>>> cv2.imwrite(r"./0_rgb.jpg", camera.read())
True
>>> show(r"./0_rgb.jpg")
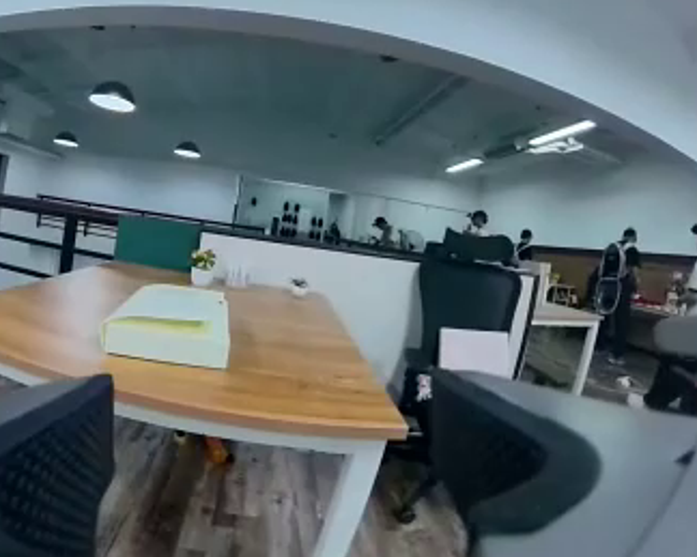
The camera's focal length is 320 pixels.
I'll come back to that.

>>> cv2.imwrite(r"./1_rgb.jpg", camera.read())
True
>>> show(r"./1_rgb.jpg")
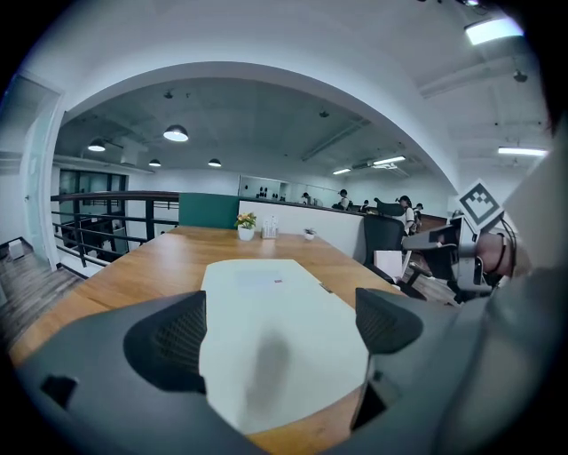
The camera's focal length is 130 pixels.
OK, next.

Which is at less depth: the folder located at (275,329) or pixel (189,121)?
the folder located at (275,329)
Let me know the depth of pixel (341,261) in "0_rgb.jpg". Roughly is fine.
Roughly 59 inches from the viewpoint.
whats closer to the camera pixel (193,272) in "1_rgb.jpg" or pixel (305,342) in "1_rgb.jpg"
Pixel (305,342) in "1_rgb.jpg", by the look of it.
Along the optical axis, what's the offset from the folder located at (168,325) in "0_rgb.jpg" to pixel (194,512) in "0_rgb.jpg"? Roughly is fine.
Close to 18 inches.
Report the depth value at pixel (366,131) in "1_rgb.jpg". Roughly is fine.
It's 112 inches away.
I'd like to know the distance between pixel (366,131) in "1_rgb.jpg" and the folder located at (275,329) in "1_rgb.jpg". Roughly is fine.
It's about 176 inches.
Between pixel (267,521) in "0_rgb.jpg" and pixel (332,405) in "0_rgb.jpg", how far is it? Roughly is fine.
roughly 35 inches
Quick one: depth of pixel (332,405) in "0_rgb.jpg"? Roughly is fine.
22 inches or so.
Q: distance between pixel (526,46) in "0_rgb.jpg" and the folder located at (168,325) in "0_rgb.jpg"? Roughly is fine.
It comes to 92 inches.
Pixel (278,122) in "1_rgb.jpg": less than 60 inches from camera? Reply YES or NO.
NO
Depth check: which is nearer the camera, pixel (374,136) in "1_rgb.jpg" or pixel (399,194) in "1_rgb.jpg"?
The closer one is pixel (374,136) in "1_rgb.jpg".
